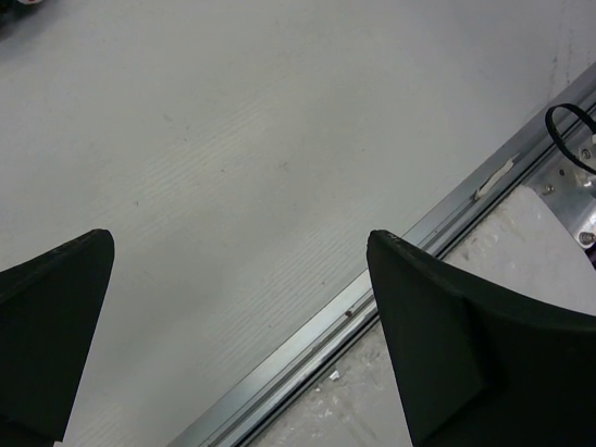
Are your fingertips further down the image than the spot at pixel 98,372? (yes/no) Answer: No.
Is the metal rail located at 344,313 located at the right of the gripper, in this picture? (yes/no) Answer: Yes
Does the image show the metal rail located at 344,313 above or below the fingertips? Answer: Below.
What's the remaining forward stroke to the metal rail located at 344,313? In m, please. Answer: About 0.065 metres.
